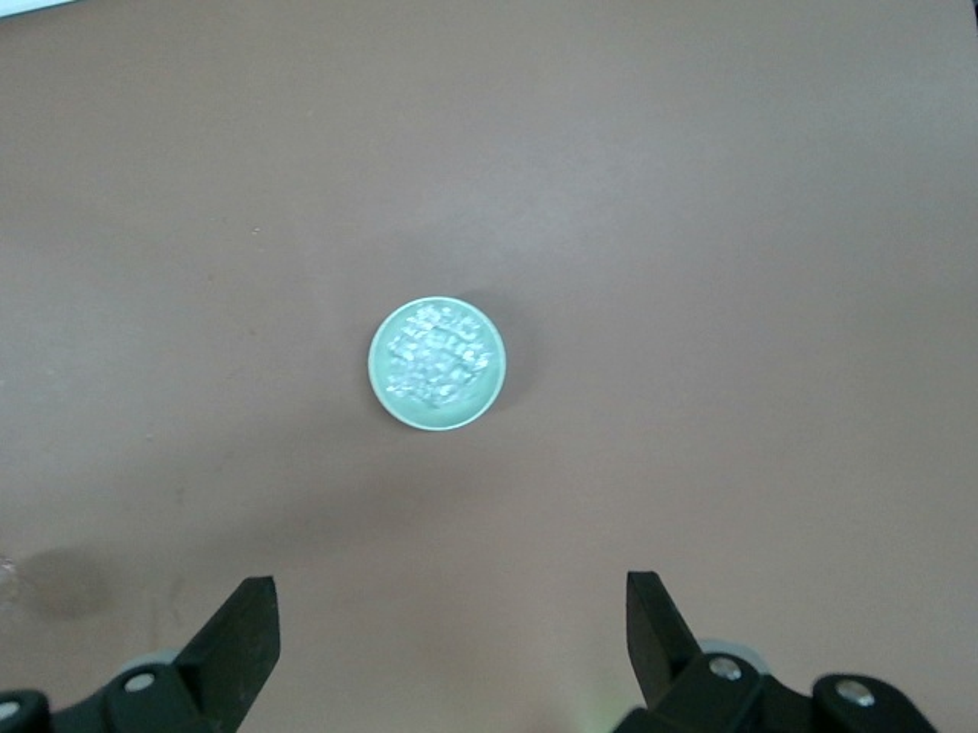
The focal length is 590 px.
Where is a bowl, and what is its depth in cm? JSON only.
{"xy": [439, 365], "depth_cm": 61.3}
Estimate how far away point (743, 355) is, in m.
0.659
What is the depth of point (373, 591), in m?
0.668
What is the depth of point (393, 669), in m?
0.683
